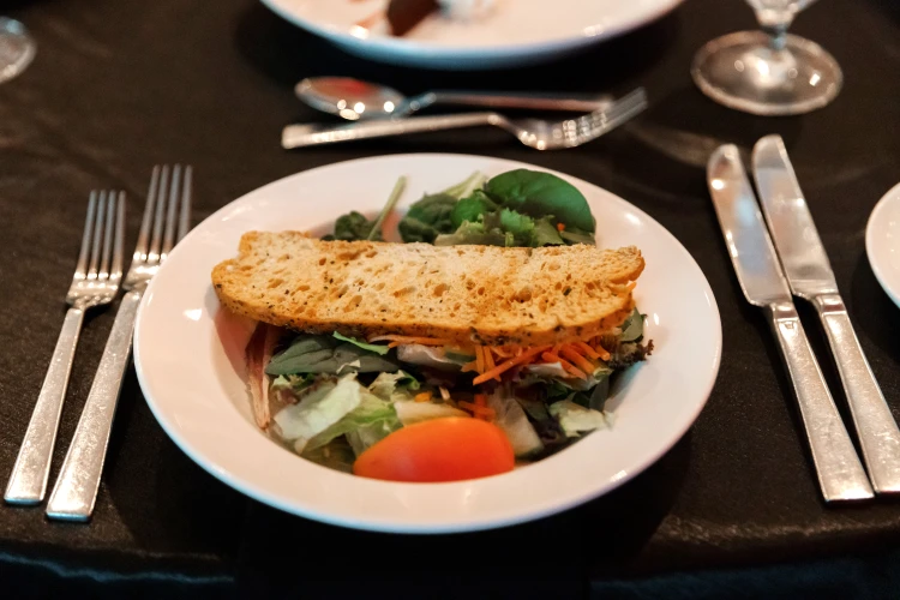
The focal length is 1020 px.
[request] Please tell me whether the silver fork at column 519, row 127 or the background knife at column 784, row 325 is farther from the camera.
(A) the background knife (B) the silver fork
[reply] (B)
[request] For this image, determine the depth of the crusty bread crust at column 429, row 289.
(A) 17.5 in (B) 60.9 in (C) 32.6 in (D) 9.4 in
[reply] (A)
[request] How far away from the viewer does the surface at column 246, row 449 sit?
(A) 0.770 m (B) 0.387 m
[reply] (B)
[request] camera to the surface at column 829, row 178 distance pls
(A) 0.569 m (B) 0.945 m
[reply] (A)
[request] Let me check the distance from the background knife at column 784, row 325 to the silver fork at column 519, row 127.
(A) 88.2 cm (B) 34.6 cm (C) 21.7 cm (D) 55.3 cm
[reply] (C)
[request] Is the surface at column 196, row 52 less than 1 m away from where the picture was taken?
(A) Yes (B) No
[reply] (A)
